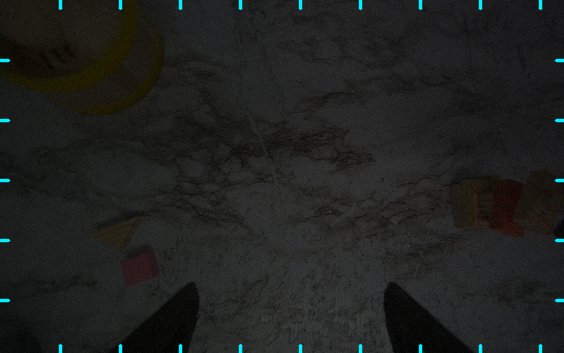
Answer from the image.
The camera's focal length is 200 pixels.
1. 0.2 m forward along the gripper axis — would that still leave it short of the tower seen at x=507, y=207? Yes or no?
No
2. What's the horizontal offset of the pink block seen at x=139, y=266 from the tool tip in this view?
Left by 0.177 m
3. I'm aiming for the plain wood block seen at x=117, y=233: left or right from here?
Left
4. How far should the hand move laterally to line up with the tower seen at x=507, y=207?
Right by 0.259 m
